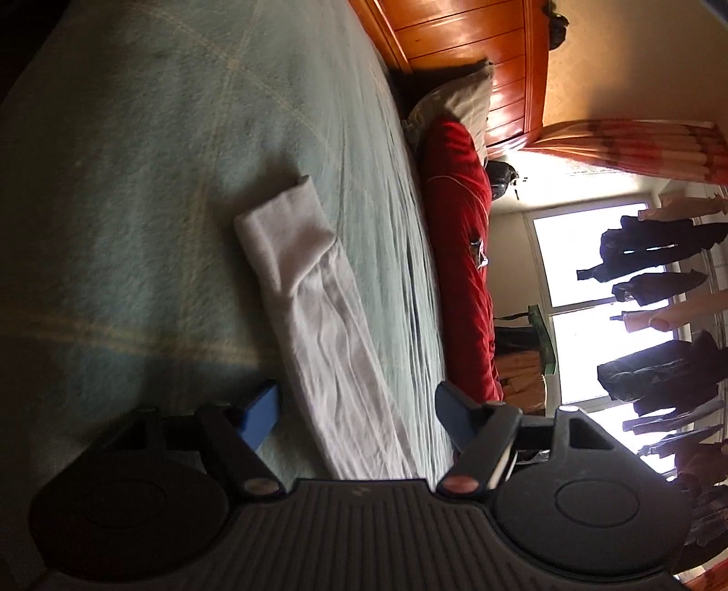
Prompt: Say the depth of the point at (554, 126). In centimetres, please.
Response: 128.8 centimetres

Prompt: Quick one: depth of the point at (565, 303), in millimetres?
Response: 2435 millimetres

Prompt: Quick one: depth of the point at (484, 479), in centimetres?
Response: 6.2 centimetres

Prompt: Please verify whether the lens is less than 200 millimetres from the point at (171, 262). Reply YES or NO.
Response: YES

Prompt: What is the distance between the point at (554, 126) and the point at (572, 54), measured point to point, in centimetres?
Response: 50.5 centimetres

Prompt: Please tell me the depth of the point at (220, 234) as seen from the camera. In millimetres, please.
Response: 131 millimetres

